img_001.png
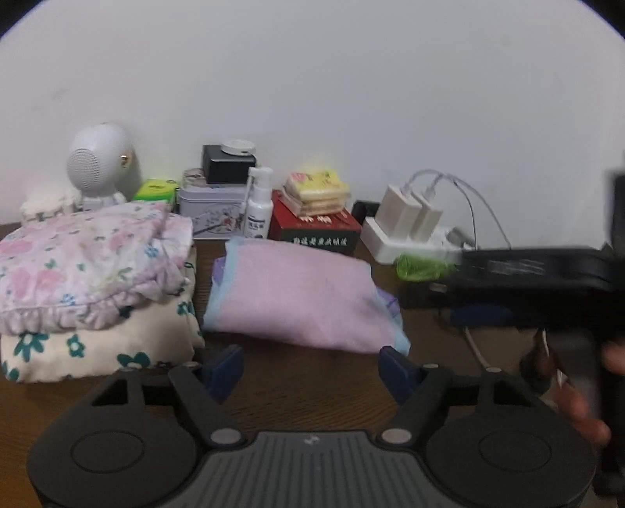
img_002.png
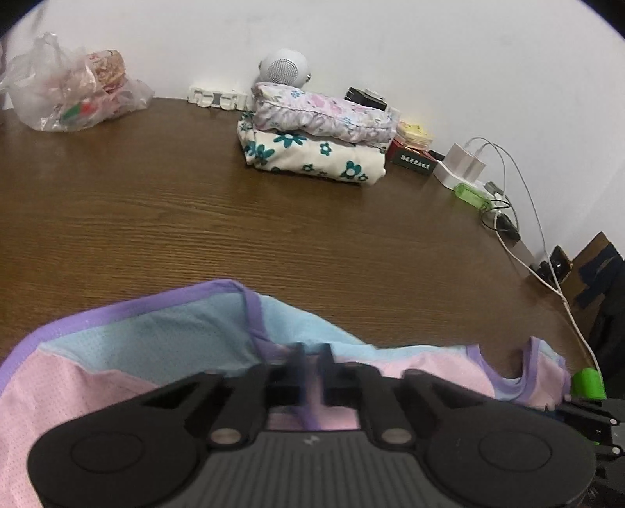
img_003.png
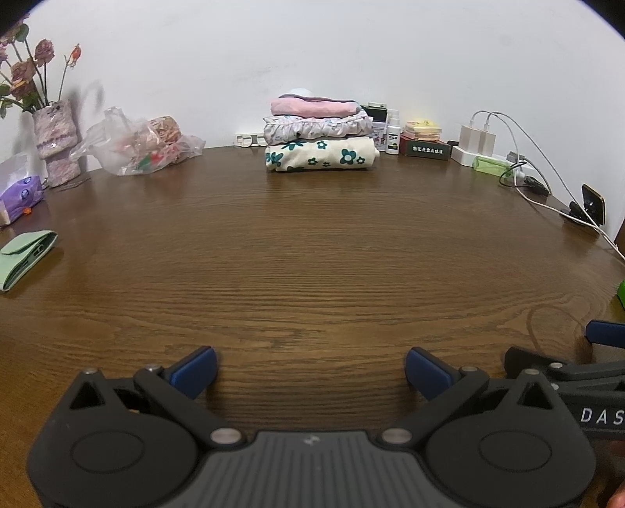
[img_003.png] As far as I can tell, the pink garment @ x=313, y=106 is 0.370m from the camera.
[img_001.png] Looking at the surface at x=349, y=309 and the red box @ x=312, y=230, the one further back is the red box @ x=312, y=230.
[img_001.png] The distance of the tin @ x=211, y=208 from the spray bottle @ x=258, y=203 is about 0.047m.
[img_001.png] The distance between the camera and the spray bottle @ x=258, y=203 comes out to 0.279m.
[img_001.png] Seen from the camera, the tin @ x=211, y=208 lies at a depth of 0.274m.
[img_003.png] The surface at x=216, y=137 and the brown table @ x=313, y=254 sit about 0.531m from each other.
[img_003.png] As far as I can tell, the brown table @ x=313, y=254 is 0.238m from the camera.
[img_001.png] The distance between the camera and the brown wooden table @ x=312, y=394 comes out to 0.199m.
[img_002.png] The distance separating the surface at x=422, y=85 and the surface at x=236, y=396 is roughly 0.606m.
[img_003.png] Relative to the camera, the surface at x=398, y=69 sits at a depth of 0.500m.
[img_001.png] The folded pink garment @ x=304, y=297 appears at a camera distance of 0.234m.
